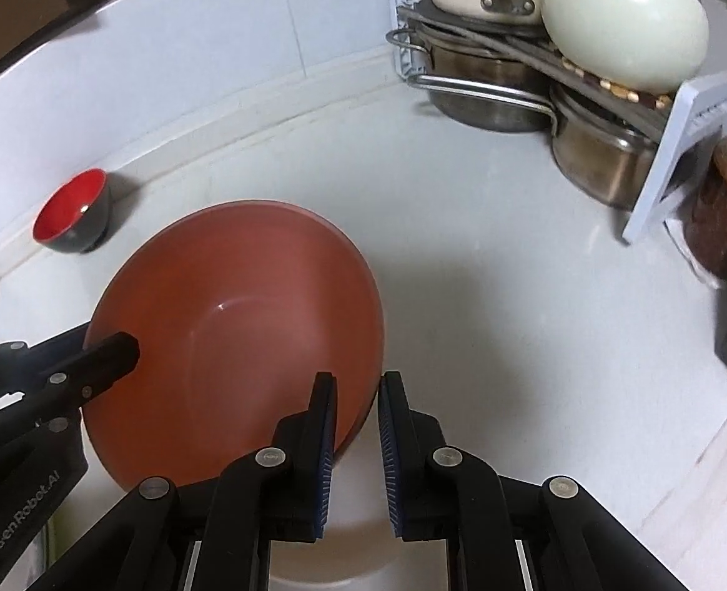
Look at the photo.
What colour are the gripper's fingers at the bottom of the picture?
Black
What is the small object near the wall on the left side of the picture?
It is a small bowl with a red inside and a dark grey outside.
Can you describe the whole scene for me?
A robot with black grippers is working at a pale kitchen counter, with a large reddish-brown bowl tilted in front of it. A small bowl with a red inside sits near the wall. Metal pots are stored on and under a rack towards the back right.
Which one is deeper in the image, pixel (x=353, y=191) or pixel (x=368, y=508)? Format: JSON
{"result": "pixel (x=353, y=191)"}
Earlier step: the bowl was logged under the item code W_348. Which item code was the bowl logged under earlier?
W_348
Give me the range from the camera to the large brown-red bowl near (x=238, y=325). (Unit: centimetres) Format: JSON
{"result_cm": 18.0}
